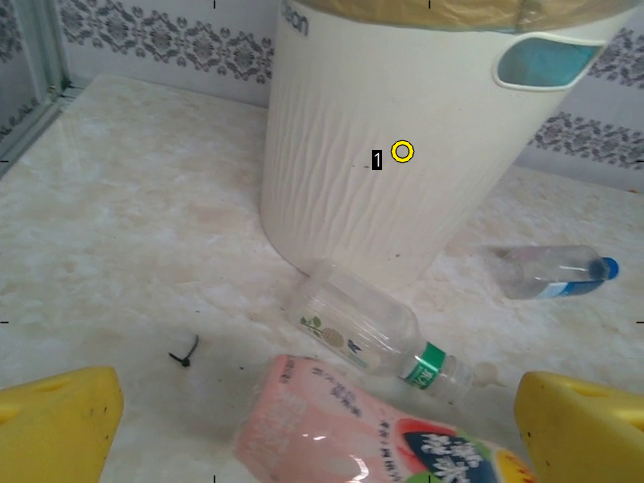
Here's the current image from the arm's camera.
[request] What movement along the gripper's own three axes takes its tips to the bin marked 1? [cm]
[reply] 5.9 cm to the right; 0.9 cm up; 20.9 cm forward
